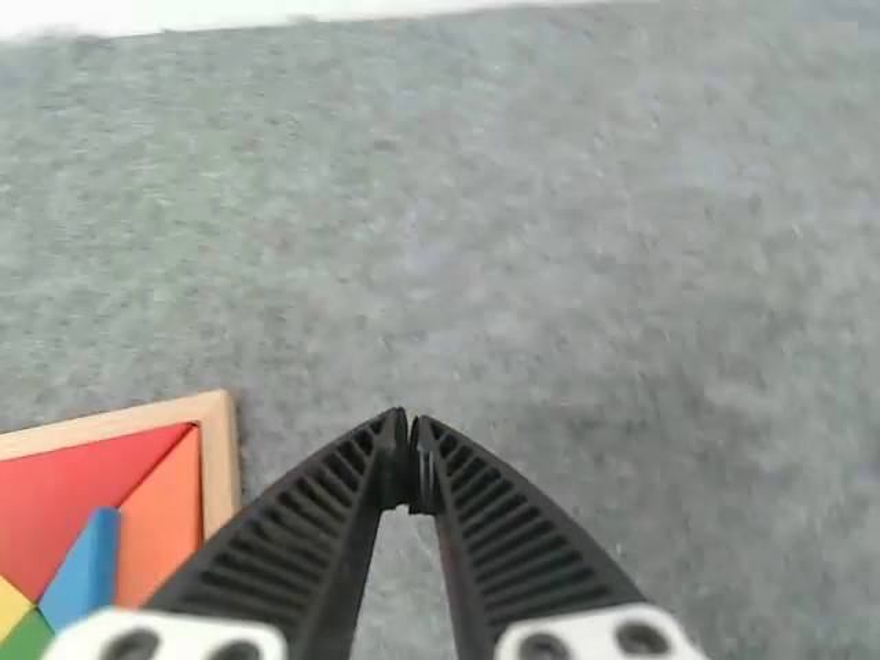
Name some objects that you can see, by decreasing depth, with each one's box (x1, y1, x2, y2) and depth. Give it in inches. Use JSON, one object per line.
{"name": "orange triangle puzzle piece", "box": [0, 424, 192, 602], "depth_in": 8.0}
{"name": "orange triangle puzzle piece", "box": [117, 428, 202, 608], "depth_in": 7.9}
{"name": "wooden tangram puzzle tray", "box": [0, 390, 241, 660], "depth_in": 7.9}
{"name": "blue puzzle piece", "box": [38, 507, 120, 632], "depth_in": 7.5}
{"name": "yellow puzzle piece", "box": [0, 576, 34, 642], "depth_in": 7.4}

